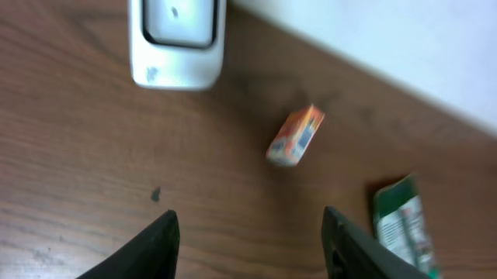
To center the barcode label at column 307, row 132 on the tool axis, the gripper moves 7.4 centimetres right and 5.1 centimetres down.
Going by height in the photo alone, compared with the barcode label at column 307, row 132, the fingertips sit lower.
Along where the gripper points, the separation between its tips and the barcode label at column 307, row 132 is 21.5 centimetres.
